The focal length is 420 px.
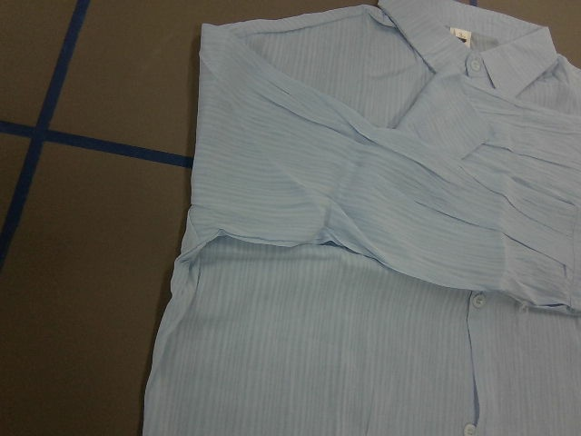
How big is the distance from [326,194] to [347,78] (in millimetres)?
127

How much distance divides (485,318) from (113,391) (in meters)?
0.314

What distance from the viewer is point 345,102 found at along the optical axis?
1.345ft

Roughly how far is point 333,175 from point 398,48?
0.169m

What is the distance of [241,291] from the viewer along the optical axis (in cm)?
34.0

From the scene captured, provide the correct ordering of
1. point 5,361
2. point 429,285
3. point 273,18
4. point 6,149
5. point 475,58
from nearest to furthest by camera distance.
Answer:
point 5,361, point 6,149, point 429,285, point 273,18, point 475,58

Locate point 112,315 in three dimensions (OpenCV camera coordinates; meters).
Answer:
(-0.133, 0.071, 0.313)

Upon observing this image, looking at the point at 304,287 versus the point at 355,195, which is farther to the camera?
the point at 355,195

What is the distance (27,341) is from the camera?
297mm

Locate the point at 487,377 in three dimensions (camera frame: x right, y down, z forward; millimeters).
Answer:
(171, 137, 367)

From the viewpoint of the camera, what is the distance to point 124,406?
11.81 inches

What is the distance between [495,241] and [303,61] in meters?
0.252

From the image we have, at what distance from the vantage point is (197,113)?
0.372 meters

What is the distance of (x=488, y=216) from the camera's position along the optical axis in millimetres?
407

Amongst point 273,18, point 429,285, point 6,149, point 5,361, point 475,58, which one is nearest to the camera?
point 5,361

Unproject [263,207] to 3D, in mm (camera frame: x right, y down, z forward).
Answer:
(-23, -11, 358)

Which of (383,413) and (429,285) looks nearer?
(383,413)

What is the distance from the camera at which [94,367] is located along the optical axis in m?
0.302

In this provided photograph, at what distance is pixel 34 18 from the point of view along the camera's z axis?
14.20 inches

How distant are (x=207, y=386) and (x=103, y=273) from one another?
11.5 centimetres

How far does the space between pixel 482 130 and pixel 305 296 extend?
25.7 cm

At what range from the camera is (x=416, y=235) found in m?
0.384

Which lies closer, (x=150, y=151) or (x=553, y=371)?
(x=150, y=151)
